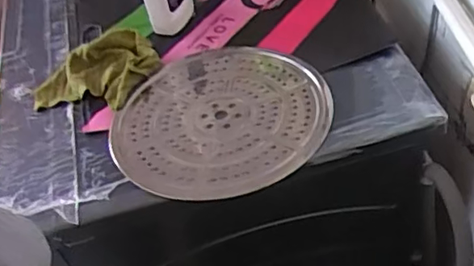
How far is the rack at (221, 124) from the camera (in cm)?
72.1
